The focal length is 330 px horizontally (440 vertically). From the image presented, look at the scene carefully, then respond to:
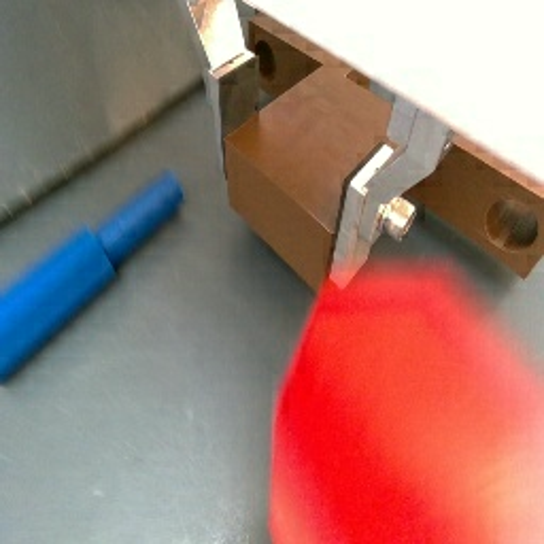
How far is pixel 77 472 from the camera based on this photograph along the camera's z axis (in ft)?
0.394

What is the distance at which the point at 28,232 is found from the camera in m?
0.174

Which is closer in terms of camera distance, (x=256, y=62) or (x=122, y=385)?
(x=122, y=385)

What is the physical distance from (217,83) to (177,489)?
0.413 feet

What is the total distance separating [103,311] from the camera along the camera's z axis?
0.152 meters

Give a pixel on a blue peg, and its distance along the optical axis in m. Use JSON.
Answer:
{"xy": [86, 266], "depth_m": 0.143}

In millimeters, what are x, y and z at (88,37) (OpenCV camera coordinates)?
(-103, -104, 191)

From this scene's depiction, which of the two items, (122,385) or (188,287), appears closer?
(122,385)

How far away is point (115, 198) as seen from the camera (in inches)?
7.37

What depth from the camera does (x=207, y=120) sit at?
0.733 feet

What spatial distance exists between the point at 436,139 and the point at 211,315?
0.337 ft

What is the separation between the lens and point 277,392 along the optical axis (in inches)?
5.32

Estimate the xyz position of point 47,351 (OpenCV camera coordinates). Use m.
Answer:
(-0.094, 0.025, 0.142)

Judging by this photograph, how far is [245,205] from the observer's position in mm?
163

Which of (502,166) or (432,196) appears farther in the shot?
(432,196)

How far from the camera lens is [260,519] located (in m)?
0.114

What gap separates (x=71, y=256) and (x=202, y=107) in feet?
0.415

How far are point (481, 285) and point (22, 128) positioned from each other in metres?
0.243
